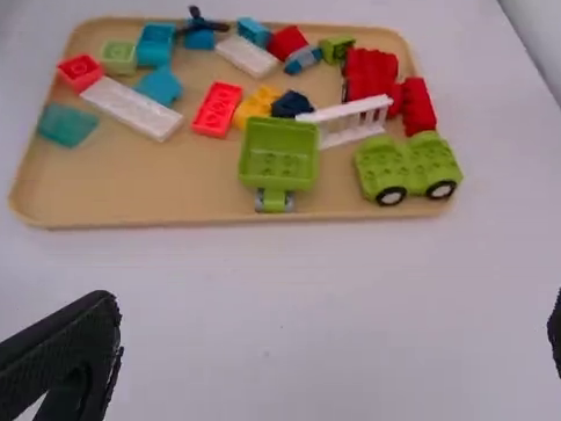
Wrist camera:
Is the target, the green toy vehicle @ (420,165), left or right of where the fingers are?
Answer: right
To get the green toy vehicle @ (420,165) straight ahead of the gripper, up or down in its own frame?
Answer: For pointing at the green toy vehicle @ (420,165), the required vertical shift in the gripper's own frame is down.
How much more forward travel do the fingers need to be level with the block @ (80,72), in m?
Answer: Roughly 0.351 metres ahead of the tips.
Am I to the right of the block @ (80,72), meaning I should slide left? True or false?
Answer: True
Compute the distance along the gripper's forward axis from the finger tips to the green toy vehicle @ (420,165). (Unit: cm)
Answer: The green toy vehicle @ (420,165) is 29.6 centimetres ahead.
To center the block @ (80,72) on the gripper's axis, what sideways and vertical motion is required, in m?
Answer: To center the block @ (80,72) on the tool axis, the gripper moves 0.248 metres to the left and 0.051 metres down.
